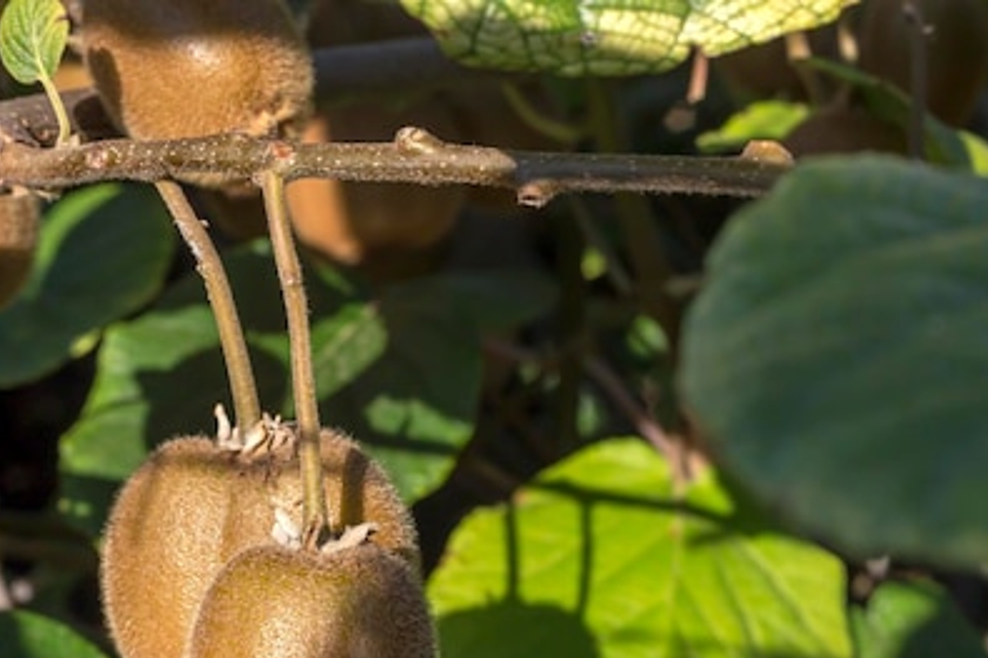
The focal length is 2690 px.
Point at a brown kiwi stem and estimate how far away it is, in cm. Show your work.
Pixel: (298, 356)
Endpoints: (273, 171), (321, 539)
Span in the image = √((321 - 273)² + (539 - 171)²) = 371 px
Actual span ≈ 6.8 cm
Distance from the camera = focal length × actual span / span in the image = 2690 × 6.8 / 371 = 49.3 cm
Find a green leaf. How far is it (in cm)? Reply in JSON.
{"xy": [649, 621], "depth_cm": 70.3}
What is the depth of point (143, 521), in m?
0.535
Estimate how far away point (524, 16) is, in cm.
56.1
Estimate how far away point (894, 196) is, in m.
0.420
